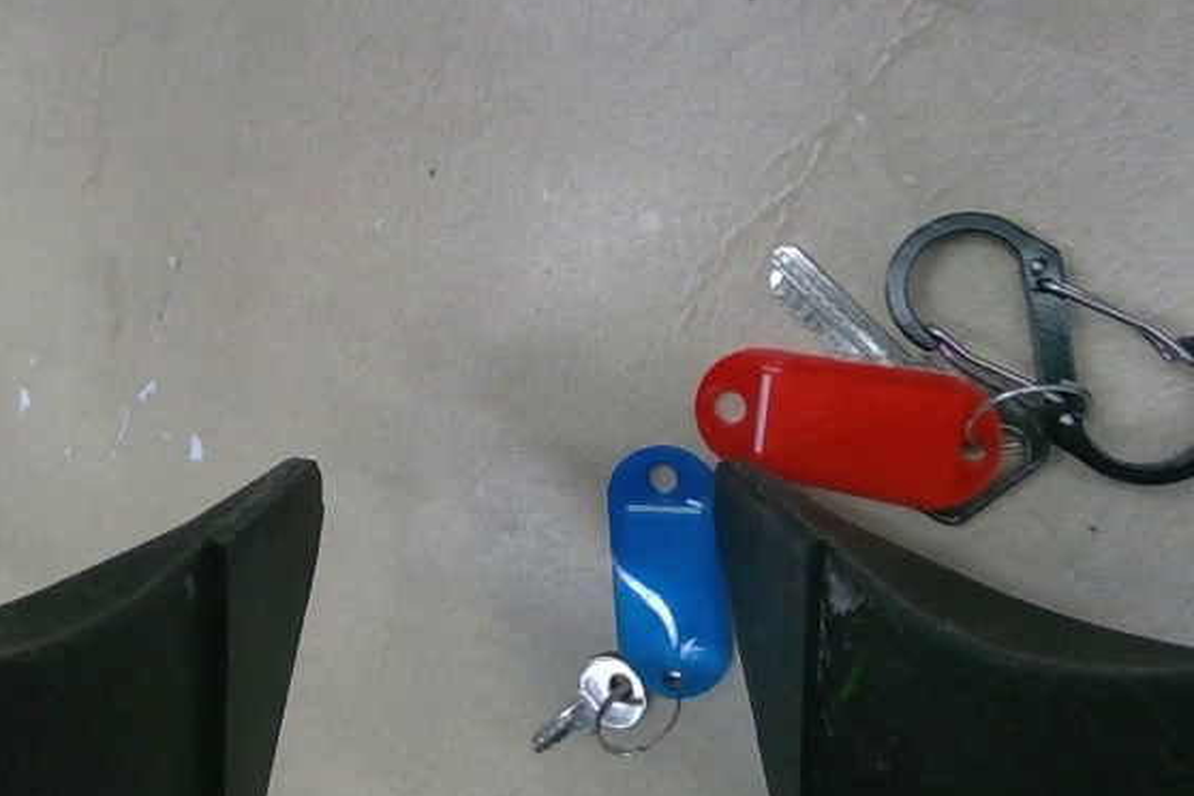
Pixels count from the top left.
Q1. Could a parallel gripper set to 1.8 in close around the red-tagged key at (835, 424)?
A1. yes

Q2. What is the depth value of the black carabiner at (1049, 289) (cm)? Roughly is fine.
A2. 12 cm, roughly.

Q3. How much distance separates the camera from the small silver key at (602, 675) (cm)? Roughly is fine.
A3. It's 17 cm away.

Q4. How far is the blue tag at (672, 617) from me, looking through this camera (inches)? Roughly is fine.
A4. I'd estimate 6 in.

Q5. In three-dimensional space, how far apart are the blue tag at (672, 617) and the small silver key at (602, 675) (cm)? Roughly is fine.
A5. 2 cm

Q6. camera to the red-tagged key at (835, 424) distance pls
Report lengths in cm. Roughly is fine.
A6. Approximately 14 cm.

